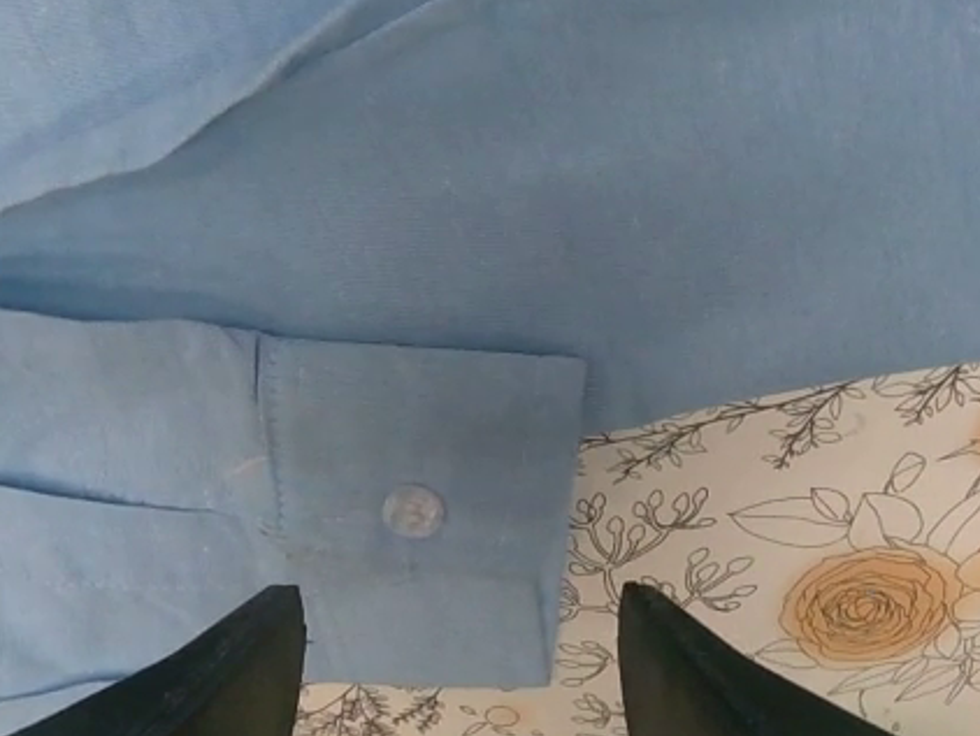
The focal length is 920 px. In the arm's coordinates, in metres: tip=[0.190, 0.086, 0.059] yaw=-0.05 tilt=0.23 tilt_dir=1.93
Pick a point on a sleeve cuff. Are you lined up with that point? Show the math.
Sleeve cuff: pixel (423, 465)
Where the gripper would land: (480, 458)
Offset right in the picture: about -0.012 m
Offset up in the picture: about -0.004 m
Picture right, in the arm's axes = (cos(yaw), sin(yaw)) = (cos(-0.05), sin(-0.05)) = (0.999, -0.050)
Picture up, in the arm's axes = (-sin(yaw), cos(yaw)) = (0.050, 0.999)
Move = offset right * picture right + offset up * picture up = -0.012 * (0.999, -0.050) + (-0.004) * (0.050, 0.999) = (-0.012, -0.003) m
Goal = tip + move = (0.190, 0.086) + (-0.012, -0.003) = (0.178, 0.083) m
Length of the move = sqrt((-0.012)^2 + (-0.003)^2) = 0.012 m
Lined up (within 0.02 m)? 0.012 < 0.02, so yes
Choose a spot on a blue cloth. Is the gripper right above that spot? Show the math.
Blue cloth: pixel (542, 182)
Where the gripper would land: (480, 458)
Offset right in the picture: about 0.009 m
Offset up in the picture: about 0.056 m
Picture right, in the arm's axes = (cos(yaw), sin(yaw)) = (cos(-0.05), sin(-0.05)) = (0.999, -0.050)
Picture up, in the arm's axes = (-sin(yaw), cos(yaw)) = (0.050, 0.999)
Move = offset right * picture right + offset up * picture up = 0.009 * (0.999, -0.050) + 0.056 * (0.050, 0.999) = (0.012, 0.055) m
Goal = tip + move = (0.190, 0.086) + (0.012, 0.055) = (0.202, 0.141) m
Length of the move = sqrt(0.012^2 + 0.055^2) = 0.056 m
Lined up (within 0.02 m)? 0.056 >= 0.02, so no
